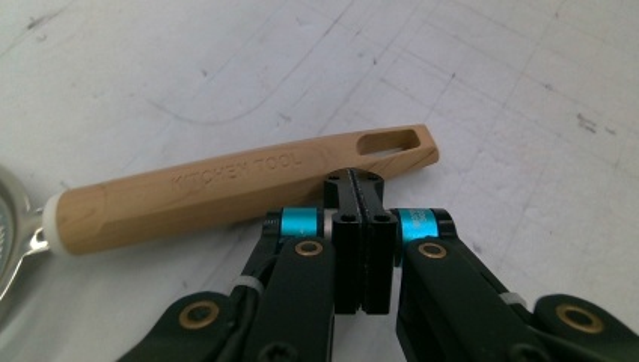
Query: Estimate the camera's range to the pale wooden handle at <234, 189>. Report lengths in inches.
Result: About 3.9in.
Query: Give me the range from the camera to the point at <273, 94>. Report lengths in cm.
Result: Estimated at 13.0cm.
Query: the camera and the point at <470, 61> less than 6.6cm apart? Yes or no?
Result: no
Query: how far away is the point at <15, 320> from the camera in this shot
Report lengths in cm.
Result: About 9.9cm from the camera.
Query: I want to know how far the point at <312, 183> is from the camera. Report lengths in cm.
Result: Estimated at 9.3cm.
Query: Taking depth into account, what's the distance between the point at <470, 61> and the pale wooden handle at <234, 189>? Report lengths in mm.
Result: Approximately 113mm.
